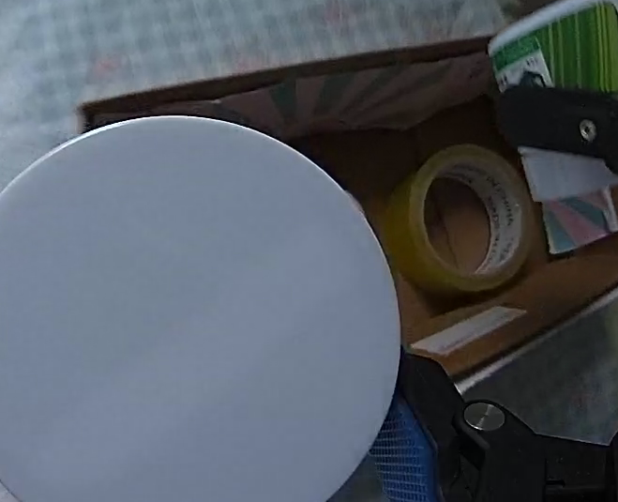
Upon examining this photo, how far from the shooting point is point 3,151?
31.7cm

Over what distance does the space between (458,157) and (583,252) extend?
121 millimetres

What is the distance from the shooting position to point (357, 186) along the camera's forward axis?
385mm

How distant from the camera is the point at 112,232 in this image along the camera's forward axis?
0.256ft

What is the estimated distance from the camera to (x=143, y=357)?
0.254ft

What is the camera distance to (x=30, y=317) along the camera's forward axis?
0.074 metres

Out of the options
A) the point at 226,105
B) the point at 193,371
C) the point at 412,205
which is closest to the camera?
the point at 193,371

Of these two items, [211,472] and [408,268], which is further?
[408,268]

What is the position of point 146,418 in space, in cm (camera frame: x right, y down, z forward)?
(-2.2, 2.4, 7.7)

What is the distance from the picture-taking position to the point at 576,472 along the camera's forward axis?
0.267 ft

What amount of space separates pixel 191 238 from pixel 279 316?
0.017 m

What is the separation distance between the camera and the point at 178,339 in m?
0.079

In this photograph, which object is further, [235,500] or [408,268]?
[408,268]

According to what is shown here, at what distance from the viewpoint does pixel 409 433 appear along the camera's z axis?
90 millimetres

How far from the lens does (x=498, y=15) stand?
1.500ft

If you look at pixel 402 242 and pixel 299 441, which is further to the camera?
pixel 402 242

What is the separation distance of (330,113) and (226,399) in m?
0.283

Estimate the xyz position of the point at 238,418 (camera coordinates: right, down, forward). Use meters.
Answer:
(-0.009, 0.024, 0.081)

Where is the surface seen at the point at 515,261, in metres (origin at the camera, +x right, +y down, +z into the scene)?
(0.137, 0.011, 0.367)

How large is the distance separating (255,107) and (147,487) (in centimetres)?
24.8

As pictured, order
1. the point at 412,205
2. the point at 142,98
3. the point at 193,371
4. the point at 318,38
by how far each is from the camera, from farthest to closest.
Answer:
1. the point at 318,38
2. the point at 412,205
3. the point at 142,98
4. the point at 193,371

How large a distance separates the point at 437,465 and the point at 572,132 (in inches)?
3.92

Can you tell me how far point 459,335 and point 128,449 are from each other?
271 millimetres
